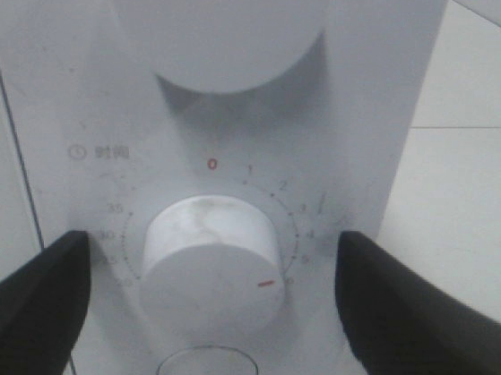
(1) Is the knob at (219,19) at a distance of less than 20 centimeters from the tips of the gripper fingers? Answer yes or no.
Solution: Yes
